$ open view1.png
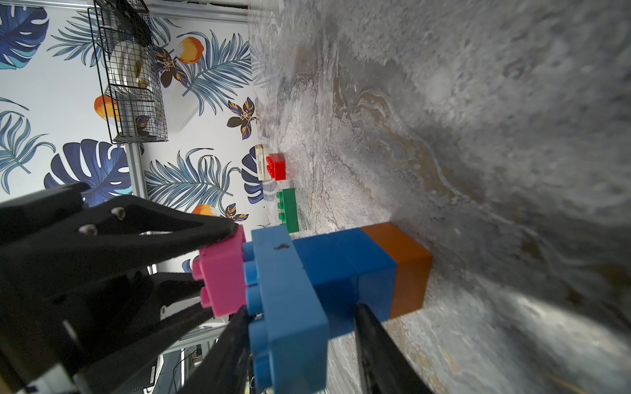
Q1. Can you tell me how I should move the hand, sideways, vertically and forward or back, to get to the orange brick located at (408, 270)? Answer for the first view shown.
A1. 4.4 cm right, 1.7 cm up, 1.0 cm forward

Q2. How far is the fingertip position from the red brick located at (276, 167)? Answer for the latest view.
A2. 29.0 cm

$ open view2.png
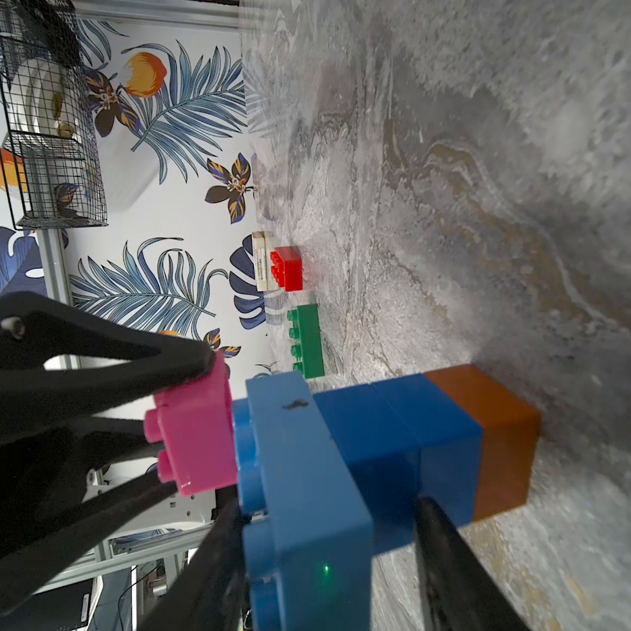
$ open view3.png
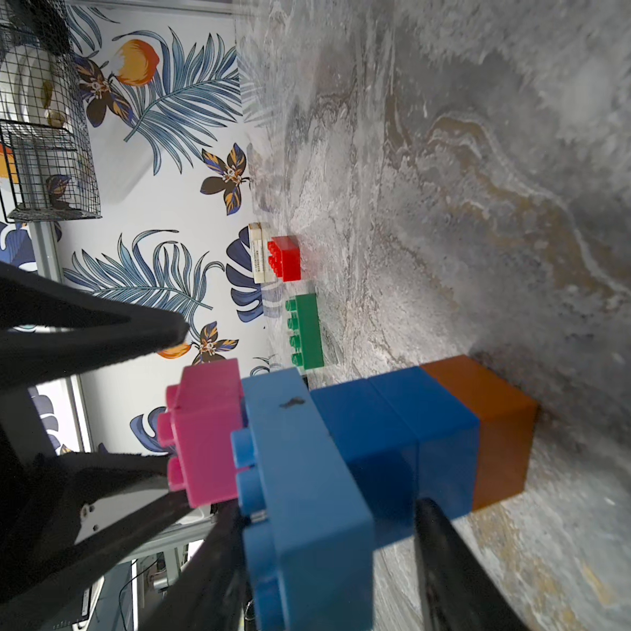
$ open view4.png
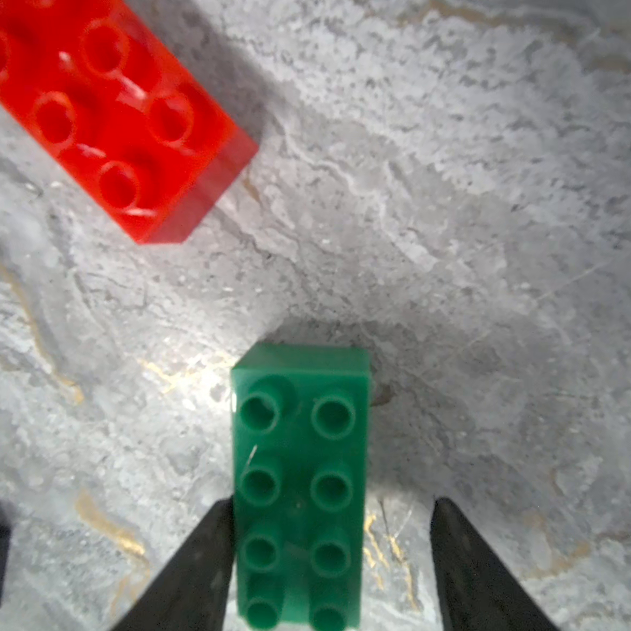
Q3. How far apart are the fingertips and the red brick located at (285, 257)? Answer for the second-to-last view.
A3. 29.0 cm

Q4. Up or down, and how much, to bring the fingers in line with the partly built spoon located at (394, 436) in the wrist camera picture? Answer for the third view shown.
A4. 2.2 cm up

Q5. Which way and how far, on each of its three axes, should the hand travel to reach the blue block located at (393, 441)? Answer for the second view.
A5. 1.4 cm right, 2.1 cm up, 0.5 cm forward

